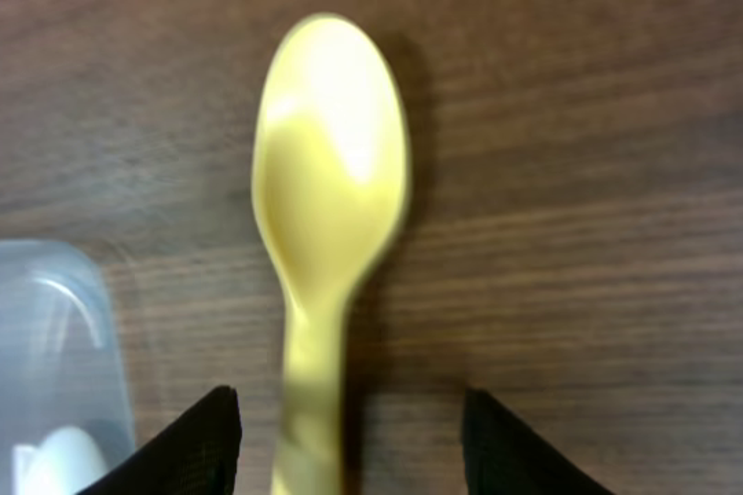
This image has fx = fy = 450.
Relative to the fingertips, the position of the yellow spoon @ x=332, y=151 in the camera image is higher.
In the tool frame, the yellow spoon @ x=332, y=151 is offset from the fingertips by 4 millimetres left, 52 millimetres up and 14 millimetres forward.
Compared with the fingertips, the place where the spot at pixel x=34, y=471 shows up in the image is lower.
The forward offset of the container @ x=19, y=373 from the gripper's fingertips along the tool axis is 28 millimetres.
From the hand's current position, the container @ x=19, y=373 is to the left.
